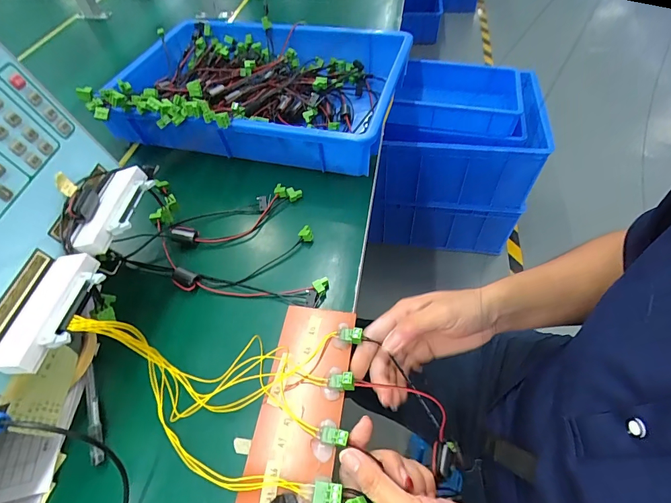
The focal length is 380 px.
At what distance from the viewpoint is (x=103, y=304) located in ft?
1.191

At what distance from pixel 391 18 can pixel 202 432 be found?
1.140m

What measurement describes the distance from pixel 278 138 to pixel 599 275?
396 mm

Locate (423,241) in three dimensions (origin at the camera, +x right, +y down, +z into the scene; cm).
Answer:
(31.1, -3.7, 133.7)

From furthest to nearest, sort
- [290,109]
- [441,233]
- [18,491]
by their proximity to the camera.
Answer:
[441,233] > [290,109] > [18,491]

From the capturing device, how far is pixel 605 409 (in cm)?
25.8

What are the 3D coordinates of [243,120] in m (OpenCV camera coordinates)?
(-0.119, -0.169, 0.486)

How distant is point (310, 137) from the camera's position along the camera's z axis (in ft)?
1.526

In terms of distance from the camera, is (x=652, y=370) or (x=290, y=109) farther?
(x=290, y=109)

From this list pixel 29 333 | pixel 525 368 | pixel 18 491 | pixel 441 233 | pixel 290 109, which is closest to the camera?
pixel 29 333

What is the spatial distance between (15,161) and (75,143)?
0.056 metres

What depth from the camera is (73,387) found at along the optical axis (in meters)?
0.364

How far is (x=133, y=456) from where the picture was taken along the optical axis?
33.6 centimetres

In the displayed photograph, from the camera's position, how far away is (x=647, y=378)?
239 mm

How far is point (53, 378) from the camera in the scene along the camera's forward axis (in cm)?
35.3

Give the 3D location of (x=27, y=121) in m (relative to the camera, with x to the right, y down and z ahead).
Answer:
(-0.254, -0.108, 0.312)

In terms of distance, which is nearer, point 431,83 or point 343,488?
point 343,488

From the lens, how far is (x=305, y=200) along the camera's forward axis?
49.8 cm

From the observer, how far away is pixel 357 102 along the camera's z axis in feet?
2.021

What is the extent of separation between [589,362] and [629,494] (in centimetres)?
9.4

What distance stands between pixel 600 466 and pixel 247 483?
9.96 inches

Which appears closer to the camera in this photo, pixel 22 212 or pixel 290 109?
pixel 22 212

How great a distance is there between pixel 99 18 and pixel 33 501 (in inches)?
38.46
